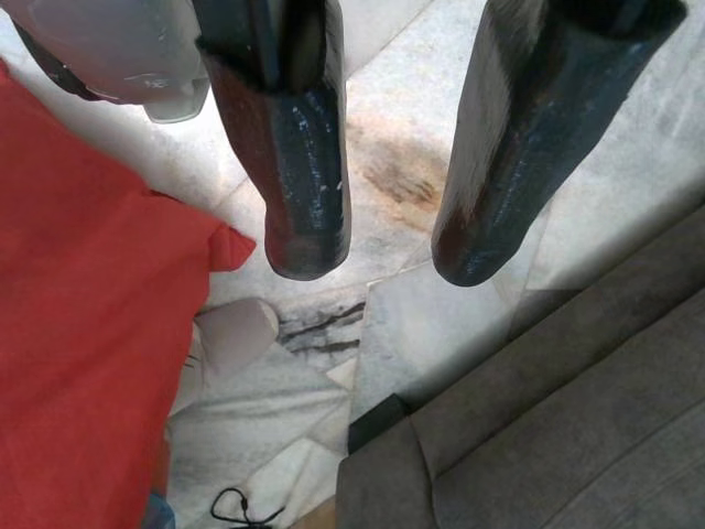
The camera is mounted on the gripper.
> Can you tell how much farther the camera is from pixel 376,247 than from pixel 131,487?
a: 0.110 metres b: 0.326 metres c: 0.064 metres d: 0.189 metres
b
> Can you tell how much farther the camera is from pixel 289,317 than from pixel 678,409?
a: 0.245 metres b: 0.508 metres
a
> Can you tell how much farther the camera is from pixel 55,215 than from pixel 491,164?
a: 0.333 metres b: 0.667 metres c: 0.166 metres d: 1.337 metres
a
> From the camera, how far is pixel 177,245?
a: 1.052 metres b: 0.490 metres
b
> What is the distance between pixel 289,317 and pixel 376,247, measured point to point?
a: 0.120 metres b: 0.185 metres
b
